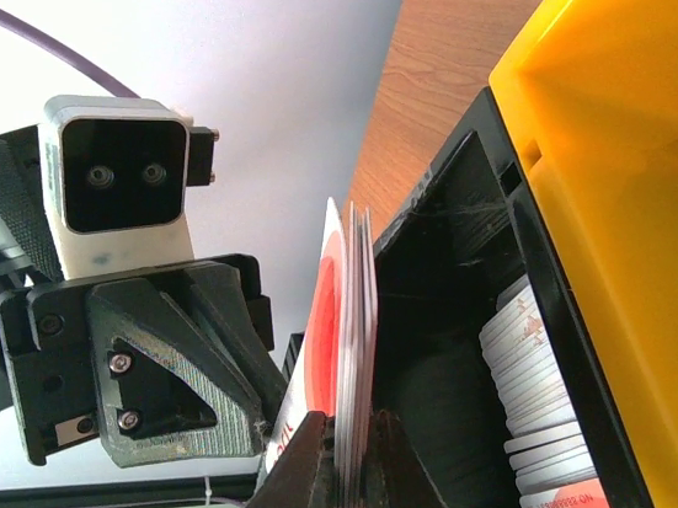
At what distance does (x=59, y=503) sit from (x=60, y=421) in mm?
626

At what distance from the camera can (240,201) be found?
52.7 cm

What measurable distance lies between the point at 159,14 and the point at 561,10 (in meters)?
0.40

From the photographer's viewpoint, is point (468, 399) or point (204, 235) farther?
point (204, 235)

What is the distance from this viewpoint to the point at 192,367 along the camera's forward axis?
13.9 cm

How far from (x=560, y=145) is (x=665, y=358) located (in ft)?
0.18

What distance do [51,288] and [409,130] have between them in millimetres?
269

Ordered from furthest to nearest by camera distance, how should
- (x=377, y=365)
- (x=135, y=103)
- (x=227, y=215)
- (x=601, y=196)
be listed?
(x=227, y=215) > (x=377, y=365) > (x=135, y=103) > (x=601, y=196)

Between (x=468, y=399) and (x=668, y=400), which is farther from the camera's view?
(x=468, y=399)

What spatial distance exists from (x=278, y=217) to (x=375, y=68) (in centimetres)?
18.9

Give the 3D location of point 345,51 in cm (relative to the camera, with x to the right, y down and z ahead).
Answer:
(0.6, -19.8, 47.4)

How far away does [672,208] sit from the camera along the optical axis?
4.68 inches

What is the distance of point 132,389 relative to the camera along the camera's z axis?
16.6 centimetres

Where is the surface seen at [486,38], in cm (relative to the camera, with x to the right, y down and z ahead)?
(8.6, -12.5, 28.0)

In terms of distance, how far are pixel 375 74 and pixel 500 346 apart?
360mm

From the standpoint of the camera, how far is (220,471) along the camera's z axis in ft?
2.40

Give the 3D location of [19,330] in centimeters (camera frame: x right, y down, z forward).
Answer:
(-11.0, 2.6, 16.6)

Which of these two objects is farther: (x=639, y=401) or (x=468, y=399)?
(x=468, y=399)

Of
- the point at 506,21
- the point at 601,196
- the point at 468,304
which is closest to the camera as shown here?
the point at 601,196

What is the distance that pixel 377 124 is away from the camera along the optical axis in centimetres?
42.3

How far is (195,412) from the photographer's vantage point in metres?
0.16

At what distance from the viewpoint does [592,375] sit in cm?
9.6

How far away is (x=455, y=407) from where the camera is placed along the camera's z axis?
209 mm
